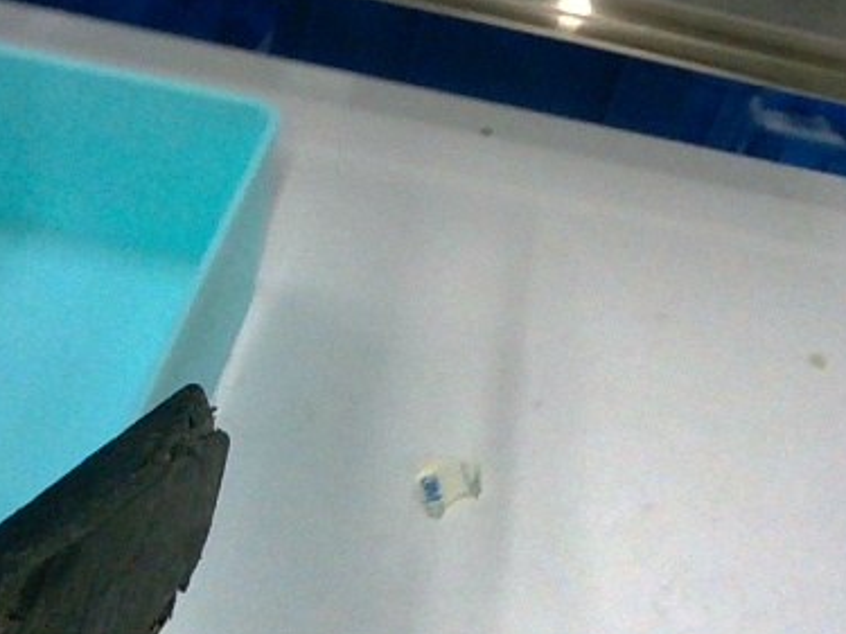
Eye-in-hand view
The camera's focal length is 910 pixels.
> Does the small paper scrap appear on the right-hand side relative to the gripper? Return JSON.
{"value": false}
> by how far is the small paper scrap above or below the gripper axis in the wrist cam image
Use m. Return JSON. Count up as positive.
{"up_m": -0.208}
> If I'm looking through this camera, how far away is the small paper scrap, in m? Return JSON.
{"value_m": 0.366}
